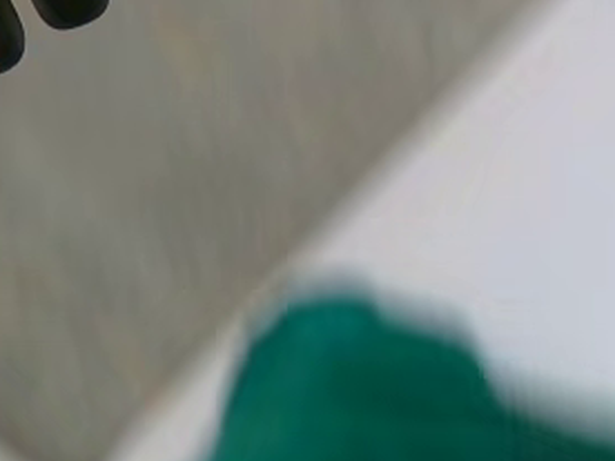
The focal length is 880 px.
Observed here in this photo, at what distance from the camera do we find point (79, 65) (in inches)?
19.88

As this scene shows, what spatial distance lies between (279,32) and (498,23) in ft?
0.482

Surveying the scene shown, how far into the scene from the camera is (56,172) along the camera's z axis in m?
0.514

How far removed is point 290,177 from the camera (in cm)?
55.3

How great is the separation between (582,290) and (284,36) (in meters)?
0.264

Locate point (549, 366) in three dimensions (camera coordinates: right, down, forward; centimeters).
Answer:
(9.0, 5.0, 32.9)

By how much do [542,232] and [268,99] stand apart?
8.18 inches

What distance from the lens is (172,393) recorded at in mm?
562

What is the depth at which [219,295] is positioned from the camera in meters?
0.556

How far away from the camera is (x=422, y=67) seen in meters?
0.561

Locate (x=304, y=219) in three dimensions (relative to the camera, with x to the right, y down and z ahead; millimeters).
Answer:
(-2, -8, 561)

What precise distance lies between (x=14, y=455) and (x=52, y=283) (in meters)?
0.112

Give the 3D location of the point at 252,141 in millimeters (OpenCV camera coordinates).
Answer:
(-34, -56, 542)

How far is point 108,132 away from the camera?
517mm

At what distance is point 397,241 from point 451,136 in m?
0.095

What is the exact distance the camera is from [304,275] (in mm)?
567

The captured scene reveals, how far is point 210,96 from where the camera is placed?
0.529 metres

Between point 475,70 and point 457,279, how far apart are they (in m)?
0.199
